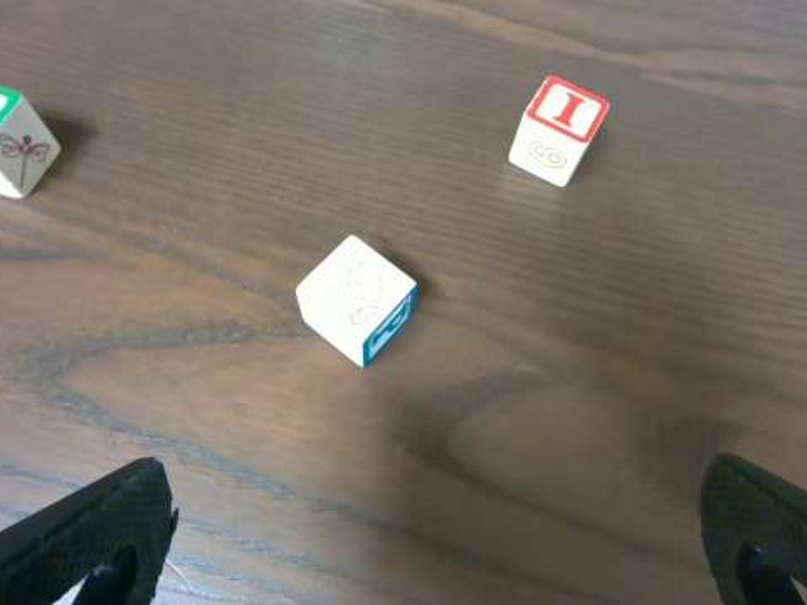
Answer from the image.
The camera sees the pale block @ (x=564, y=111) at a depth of 230 millimetres.
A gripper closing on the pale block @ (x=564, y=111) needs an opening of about 30 millimetres.
